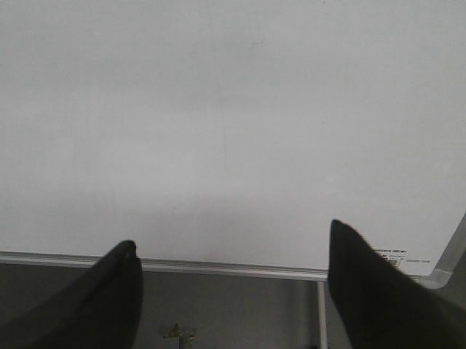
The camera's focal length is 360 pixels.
How far ahead along the tool axis is the small printed sticker at [395, 257] from the TCP (centimeters)? Roughly is fine. Use a full sentence.

In the gripper's forward direction, the gap from the tips to the small printed sticker at [395, 257] measures 22 cm.

Robot, is the whiteboard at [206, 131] under 29 cm from your finger tips?

yes

The small printed sticker at [395, 257] - right of the hand or not?

yes

